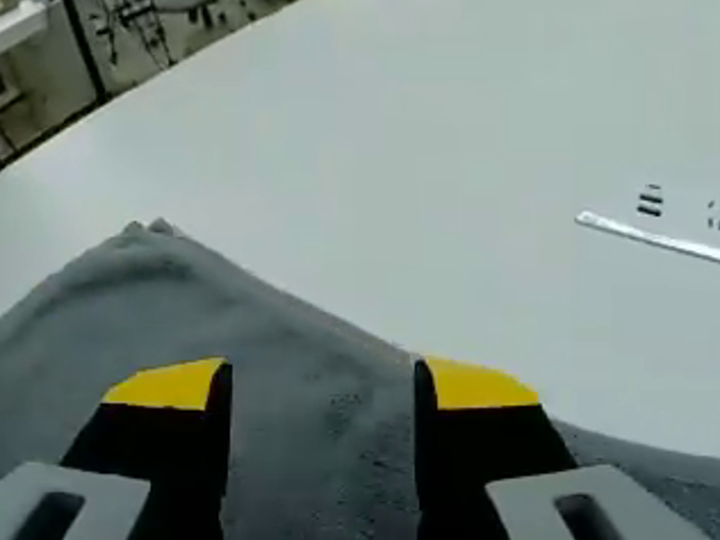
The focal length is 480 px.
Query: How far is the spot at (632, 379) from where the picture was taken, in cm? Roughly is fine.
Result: 16 centimeters.
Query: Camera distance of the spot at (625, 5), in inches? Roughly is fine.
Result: 16 inches.
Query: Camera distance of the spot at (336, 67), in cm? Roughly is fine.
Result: 40 centimeters.
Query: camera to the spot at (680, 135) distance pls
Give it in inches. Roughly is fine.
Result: 10 inches.
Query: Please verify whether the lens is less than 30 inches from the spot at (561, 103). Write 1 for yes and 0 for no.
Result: 1
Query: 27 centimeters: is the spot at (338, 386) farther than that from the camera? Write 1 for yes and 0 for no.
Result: 0
